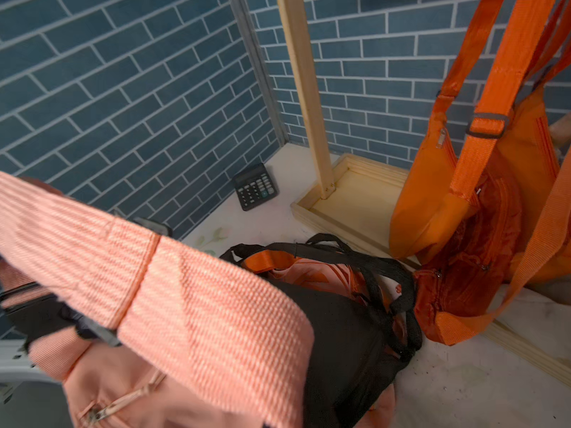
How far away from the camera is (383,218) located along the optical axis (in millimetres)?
574

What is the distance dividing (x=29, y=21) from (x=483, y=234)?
0.86m

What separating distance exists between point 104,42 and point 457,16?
0.70 m

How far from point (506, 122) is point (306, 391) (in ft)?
0.97

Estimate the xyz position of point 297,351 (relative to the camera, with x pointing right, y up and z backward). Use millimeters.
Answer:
(4, -44, -81)

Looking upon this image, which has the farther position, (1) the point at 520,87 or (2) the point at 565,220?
(1) the point at 520,87

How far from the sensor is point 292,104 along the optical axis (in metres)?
0.84

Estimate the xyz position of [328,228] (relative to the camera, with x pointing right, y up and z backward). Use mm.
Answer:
(100, -32, -547)

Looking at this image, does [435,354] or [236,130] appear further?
[236,130]

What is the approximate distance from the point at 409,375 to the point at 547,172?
34.8cm

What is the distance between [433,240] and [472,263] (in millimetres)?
81

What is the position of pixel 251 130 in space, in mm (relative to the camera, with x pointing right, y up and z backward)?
(-120, 278, -874)

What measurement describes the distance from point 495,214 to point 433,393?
10.61 inches

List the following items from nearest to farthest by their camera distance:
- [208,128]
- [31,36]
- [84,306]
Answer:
[84,306]
[31,36]
[208,128]

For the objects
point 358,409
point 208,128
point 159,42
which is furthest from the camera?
point 208,128

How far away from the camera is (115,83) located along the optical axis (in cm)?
57.9

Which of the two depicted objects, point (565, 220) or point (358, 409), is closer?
point (565, 220)

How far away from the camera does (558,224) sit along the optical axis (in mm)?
197

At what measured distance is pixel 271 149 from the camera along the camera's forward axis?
96.2 cm

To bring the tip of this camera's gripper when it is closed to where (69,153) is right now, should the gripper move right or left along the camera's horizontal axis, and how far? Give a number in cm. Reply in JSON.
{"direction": "left", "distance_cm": 49.0}

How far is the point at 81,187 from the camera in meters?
0.60

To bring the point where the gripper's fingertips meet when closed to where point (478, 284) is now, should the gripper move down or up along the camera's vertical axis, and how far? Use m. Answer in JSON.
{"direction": "down", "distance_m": 0.034}

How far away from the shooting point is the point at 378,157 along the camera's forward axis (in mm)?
735

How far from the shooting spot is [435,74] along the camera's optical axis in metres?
0.49

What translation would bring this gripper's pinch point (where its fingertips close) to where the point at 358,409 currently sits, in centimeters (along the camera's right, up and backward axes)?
(9.3, -19.0, -21.7)

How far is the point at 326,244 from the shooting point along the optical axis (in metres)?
0.57

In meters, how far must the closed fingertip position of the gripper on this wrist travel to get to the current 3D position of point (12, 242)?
0.14
